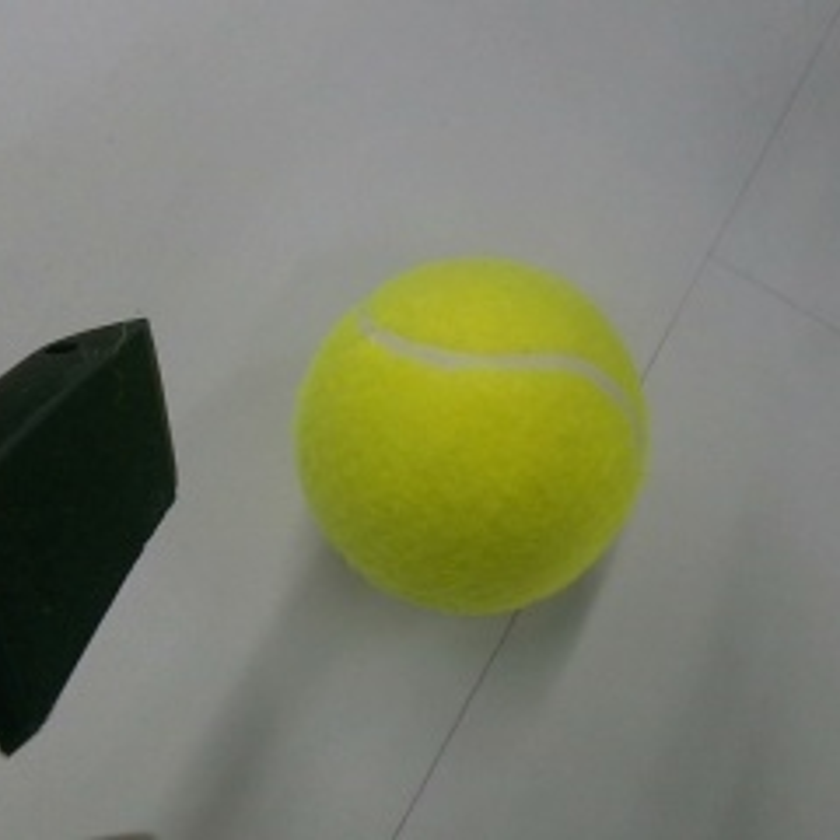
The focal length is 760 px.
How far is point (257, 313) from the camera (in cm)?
18.5
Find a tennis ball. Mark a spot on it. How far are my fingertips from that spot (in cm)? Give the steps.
Where the fingertips would meet: pixel (502, 387), depth: about 10.8 cm
Tennis ball: pixel (470, 400), depth: about 11.5 cm
Forward = object depth - fingertip depth = 11.5 - 10.8 = 0.7 cm
Right of the fingertips: about -0.4 cm
Down from the fingertips: about 0.2 cm
Total distance = sqrt(forward^2 + right^2 + down^2) = sqrt(0.7^2 + (-0.4)^2 + 0.2^2) = 0.8 cm
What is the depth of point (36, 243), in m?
0.18
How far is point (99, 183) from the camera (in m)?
0.19
